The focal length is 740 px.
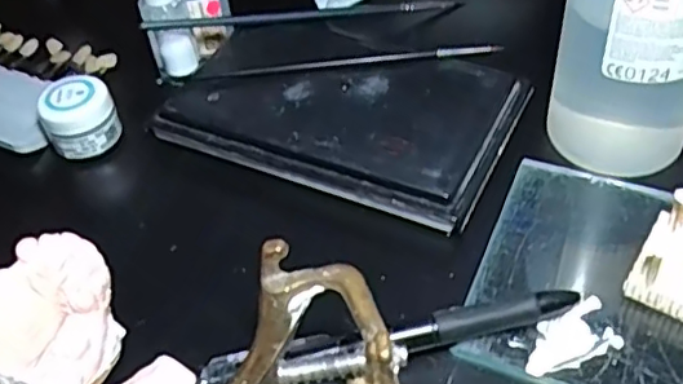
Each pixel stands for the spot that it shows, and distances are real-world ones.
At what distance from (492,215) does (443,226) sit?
0.022m

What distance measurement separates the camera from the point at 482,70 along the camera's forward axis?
0.344 meters

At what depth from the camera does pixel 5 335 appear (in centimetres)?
24.9

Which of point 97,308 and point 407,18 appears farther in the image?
point 407,18

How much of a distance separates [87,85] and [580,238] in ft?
0.753

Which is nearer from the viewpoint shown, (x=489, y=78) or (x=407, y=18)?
(x=489, y=78)

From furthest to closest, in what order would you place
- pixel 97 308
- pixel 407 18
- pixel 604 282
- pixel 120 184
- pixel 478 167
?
pixel 407 18 > pixel 120 184 > pixel 478 167 > pixel 604 282 > pixel 97 308

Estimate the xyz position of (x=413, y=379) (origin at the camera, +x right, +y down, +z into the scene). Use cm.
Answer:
(2.6, 6.7, 26.4)

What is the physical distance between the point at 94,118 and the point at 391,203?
14.4 cm

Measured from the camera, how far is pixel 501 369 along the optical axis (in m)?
0.259

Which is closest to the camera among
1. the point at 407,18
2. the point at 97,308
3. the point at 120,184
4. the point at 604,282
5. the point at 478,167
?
the point at 97,308

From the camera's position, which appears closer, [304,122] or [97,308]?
[97,308]

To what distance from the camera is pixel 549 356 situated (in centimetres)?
25.9

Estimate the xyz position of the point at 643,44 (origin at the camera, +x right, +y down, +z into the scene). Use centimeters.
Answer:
(10.9, -5.3, 26.6)

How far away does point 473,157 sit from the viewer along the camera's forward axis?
31.0 centimetres

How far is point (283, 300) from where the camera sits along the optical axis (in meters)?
0.227

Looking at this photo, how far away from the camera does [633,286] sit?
0.875 feet

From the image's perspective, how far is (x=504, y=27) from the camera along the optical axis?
18.25 inches

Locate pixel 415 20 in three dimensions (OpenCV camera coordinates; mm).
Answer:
(40, -94, 406)

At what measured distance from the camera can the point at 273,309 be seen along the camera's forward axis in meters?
0.228

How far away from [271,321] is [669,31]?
0.171 meters

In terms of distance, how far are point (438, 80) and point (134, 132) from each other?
5.91 inches
